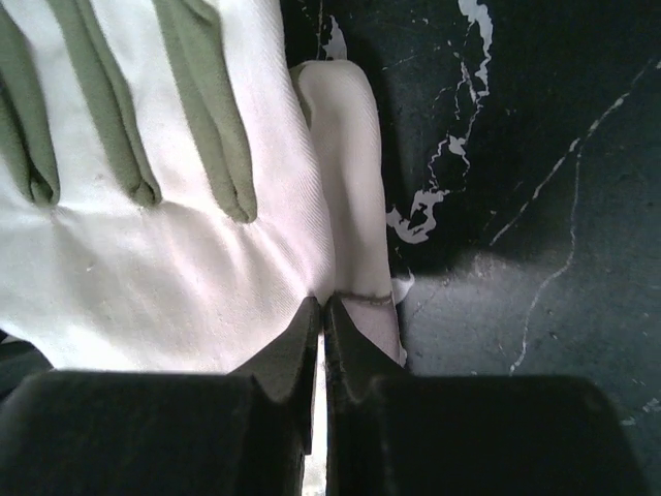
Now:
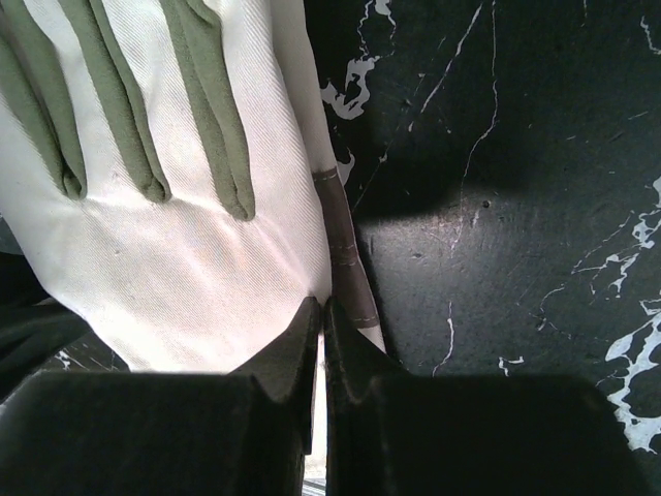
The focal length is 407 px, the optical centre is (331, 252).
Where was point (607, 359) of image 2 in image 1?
out of view
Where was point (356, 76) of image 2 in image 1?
[423, 206]
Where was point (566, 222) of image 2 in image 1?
[642, 363]
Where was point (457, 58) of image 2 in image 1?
[533, 201]
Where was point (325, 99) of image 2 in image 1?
[389, 222]
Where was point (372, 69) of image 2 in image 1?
[440, 202]
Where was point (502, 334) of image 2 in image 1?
hidden
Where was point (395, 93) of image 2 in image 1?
[463, 225]
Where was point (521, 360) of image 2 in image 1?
hidden
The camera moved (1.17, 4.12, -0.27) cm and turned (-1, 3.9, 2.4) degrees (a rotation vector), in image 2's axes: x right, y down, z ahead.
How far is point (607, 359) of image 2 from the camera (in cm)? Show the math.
Same point in image 1: out of view, so can't triangulate
Depth ≈ 17.1 cm
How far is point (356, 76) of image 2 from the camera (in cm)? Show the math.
Same point in image 1: (423, 206)
Lens distortion: small
With the camera's turn undone = (423, 206) rotated by (1, -3.9, -2.4) degrees = (392, 196)
Disparity in y = 196 − 76 = 120 px
Pixels from centre = 196 − 252 = -56 px
Depth = (focal length × move down − pixels from centre × move ahead) ÷ disparity = (407 × 4.12 − (-56) × (-0.27)) ÷ 120 = (1676.84 − 15.12) ÷ 120 = 1661.72 ÷ 120 = 13.8 cm
